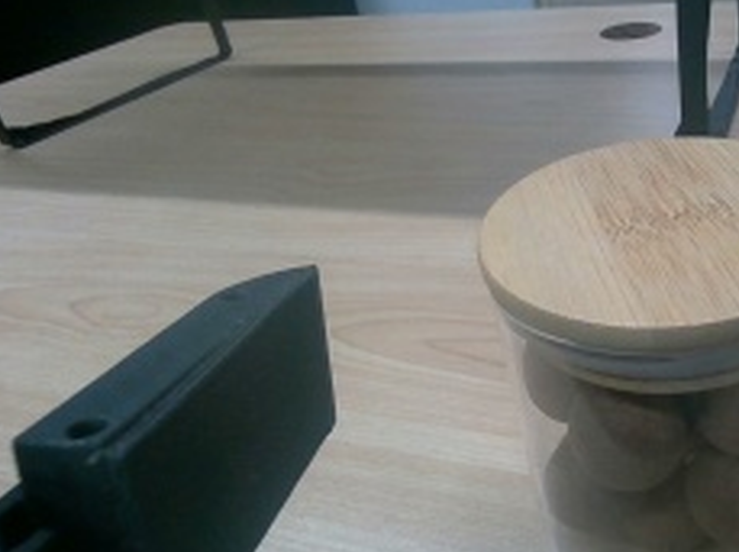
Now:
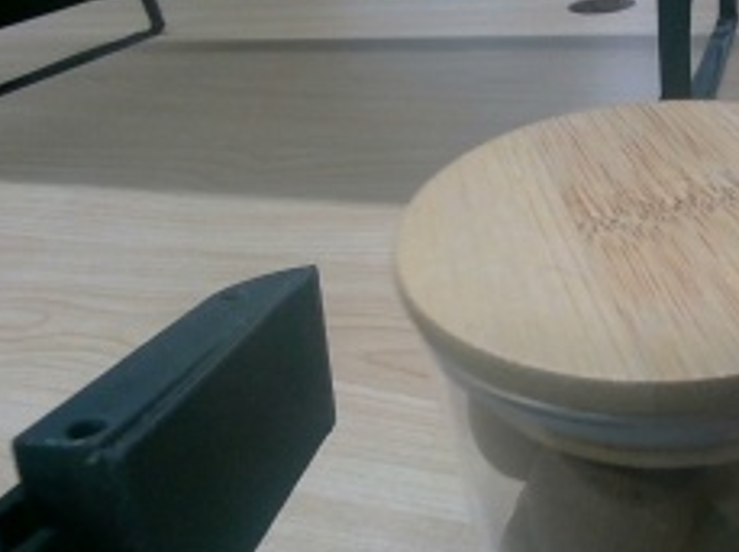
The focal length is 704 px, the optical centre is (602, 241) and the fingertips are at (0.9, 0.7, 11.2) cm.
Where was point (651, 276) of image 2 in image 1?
[655, 264]
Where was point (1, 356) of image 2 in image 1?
[127, 340]
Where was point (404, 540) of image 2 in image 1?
[466, 485]
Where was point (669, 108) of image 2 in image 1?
[676, 143]
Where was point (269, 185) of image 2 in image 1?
[335, 198]
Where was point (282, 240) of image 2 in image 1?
[351, 245]
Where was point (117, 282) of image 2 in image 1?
[214, 280]
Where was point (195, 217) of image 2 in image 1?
[273, 225]
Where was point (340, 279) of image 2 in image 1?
[401, 278]
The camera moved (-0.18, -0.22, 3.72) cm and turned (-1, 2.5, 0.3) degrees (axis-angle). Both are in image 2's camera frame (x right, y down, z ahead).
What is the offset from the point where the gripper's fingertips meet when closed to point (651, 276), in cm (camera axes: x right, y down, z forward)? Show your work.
In image 1: (655, 264)
Lens distortion: small
With the camera's turn undone = (655, 264) rotated by (1, -2.5, -0.3) degrees = (624, 251)
Parallax in x = 624 - 651 = -27 px
Pixels from centre = 624 - 602 = 22 px
Depth = (focal length * move right - pixels from centre * move ahead) / parallax = (704 * (-0.18) - 22 * 3.72) / (-27) = (-126.72 - 81.84) / (-27) = -208.56 / (-27) = 7.7 cm
Right of the camera = (x - centre x) * depth / focal length = (651 - 602) * 7.7 / 704 = 0.5 cm
Down from the camera = (y - centre y) * depth / focal length = (276 - 241) * 7.7 / 704 = 0.4 cm
Offset = (right, down, depth) - fingertips = (0.5, 0.4, 7.7) - (0.9, 0.7, 11.2) = (-0.4, -0.3, -3.5) cm
Is that point where the fingertips would close? maybe
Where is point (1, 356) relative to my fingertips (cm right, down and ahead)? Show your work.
In image 1: (127, 340)
Lens distortion: small
With the camera's turn undone = (127, 340) rotated by (1, -2.5, -0.3) degrees = (83, 333)
Parallax in x = 83 - 1 = 82 px
Pixels from centre = 83 - 602 = -519 px
Depth = (focal length * move right - pixels from centre * move ahead) / parallax = (704 * (-0.18) - (-519) * 3.72) / 82 = (-126.72 - (-1930.68)) / 82 = 1803.96 / 82 = 22.0 cm
Right of the camera ~ -19.0 cm
Down from the camera ~ 3.6 cm
Offset = (right, down, depth) - fingertips = (-19.0, 3.6, 22.0) - (0.9, 0.7, 11.2) = (-19.9, 2.9, 10.8) cm
Is that point where the fingertips would close? no
